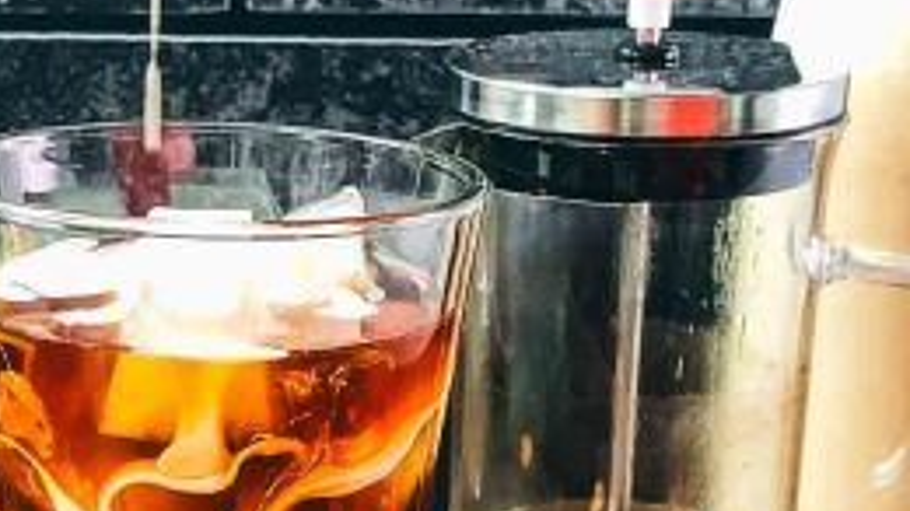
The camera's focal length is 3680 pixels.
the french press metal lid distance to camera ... 62.3 centimetres
